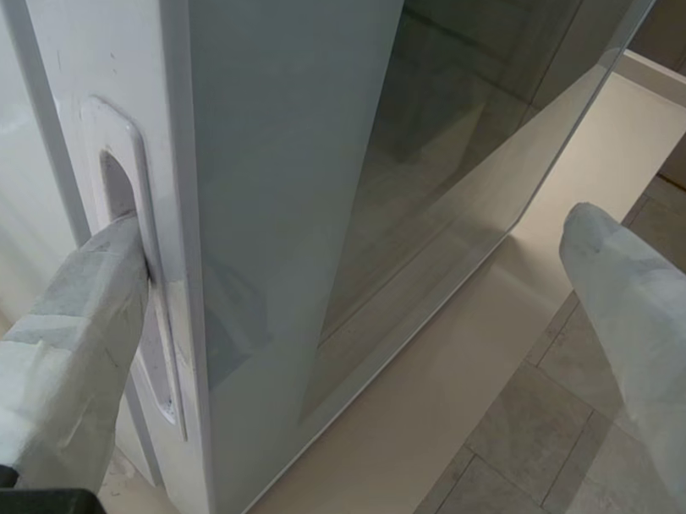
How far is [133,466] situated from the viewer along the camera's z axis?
1.124 ft

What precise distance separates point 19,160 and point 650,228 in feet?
7.03

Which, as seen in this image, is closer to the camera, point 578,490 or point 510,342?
point 510,342

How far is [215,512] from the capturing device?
26.5cm

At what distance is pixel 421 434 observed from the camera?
0.40m

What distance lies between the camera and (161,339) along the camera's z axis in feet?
0.52

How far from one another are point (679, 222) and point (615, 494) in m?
1.10

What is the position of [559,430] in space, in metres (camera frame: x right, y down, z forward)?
(0.556, 0.448, 1.442)

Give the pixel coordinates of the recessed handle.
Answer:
(120, 187)

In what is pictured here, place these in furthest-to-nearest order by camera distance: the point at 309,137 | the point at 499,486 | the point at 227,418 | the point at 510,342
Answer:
the point at 499,486 → the point at 510,342 → the point at 227,418 → the point at 309,137

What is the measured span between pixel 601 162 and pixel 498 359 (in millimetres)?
332

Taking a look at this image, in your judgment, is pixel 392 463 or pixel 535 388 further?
pixel 535 388

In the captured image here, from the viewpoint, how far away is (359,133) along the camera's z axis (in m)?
0.15

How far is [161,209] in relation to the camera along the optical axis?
4.47 inches

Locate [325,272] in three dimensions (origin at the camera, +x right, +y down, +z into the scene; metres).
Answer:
(-0.006, 0.005, 0.188)

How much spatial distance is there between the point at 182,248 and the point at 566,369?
1608 mm

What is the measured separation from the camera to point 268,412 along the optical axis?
0.769ft

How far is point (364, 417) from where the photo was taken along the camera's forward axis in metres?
0.40
